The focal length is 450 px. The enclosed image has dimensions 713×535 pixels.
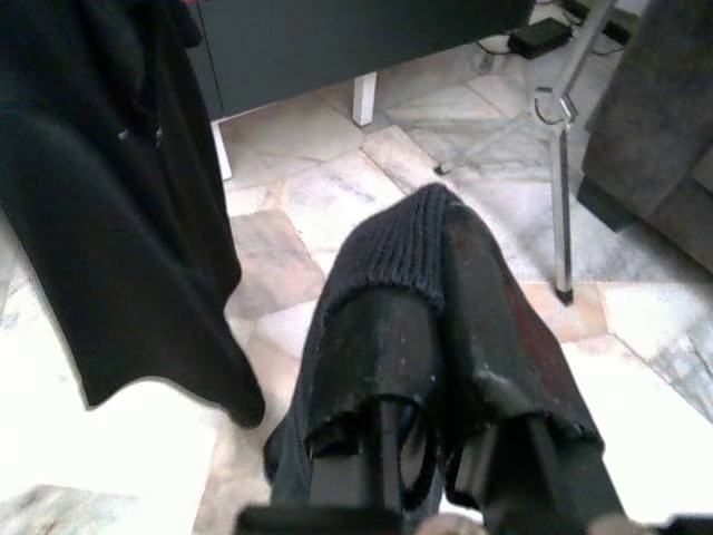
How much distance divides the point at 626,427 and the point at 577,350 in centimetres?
14.5

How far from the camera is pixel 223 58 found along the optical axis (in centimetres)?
77.2

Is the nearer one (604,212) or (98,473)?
(98,473)

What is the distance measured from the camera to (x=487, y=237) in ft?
0.262

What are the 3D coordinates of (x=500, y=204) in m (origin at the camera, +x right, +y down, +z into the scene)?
(0.327, -0.135, 1.027)

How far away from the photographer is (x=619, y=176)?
35.59 inches

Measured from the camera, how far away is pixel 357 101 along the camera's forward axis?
3.645 ft

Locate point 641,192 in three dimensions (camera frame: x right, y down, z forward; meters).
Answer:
(0.556, -0.141, 0.880)

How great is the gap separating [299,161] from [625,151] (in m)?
0.695

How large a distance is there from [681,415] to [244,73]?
38.08 inches

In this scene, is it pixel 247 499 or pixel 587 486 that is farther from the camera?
pixel 247 499

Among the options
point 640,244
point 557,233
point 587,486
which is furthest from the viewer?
point 640,244

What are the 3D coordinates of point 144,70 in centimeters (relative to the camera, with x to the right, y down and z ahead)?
(-14.0, -12.8, 29.7)

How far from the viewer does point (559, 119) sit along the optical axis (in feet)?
2.336

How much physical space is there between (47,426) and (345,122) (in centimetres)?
90.3

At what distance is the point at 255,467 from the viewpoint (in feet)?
2.287

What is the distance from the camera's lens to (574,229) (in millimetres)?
993

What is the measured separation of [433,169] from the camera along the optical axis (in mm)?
1082

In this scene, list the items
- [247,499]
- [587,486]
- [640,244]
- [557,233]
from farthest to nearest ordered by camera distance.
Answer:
[640,244] → [557,233] → [247,499] → [587,486]

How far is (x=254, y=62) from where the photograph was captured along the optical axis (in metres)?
0.800

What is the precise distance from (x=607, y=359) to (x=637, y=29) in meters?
0.586

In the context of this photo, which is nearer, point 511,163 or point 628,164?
point 628,164

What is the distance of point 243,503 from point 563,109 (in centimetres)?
77.3
